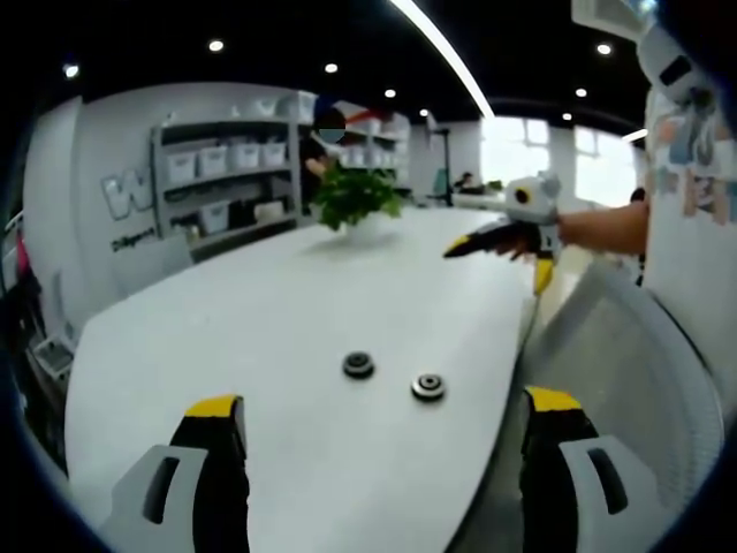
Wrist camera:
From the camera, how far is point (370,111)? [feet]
11.2

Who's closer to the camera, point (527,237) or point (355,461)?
point (355,461)

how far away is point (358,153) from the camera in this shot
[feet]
10.5

